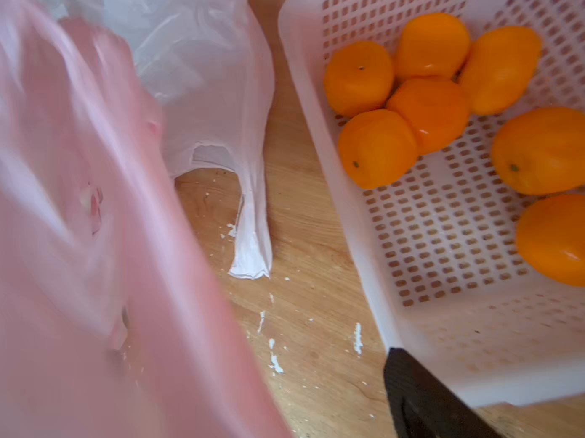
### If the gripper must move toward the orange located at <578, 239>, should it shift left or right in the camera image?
right

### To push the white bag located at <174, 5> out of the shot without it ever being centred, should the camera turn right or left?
right

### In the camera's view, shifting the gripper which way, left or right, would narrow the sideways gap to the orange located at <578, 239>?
right

